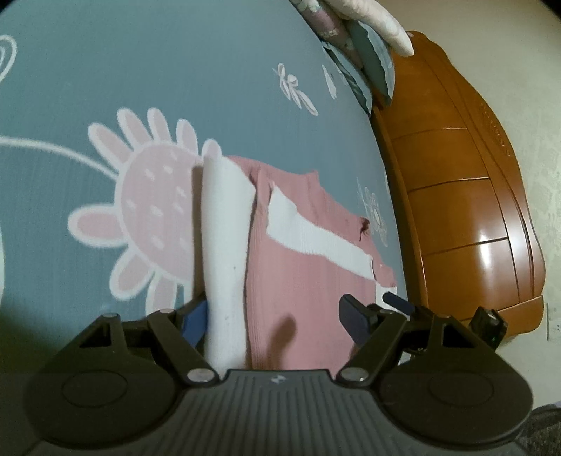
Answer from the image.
[INFO] depth of point (229, 240): 13.8 cm.
[INFO] point (235, 321) z-depth: 12.6 cm.
[INFO] proximity winner point (110, 113) vs point (368, 121): Point (110, 113).
[INFO] distance between point (235, 321) and point (315, 72): 53.6 cm.
[INFO] depth of point (121, 59): 10.8 cm.
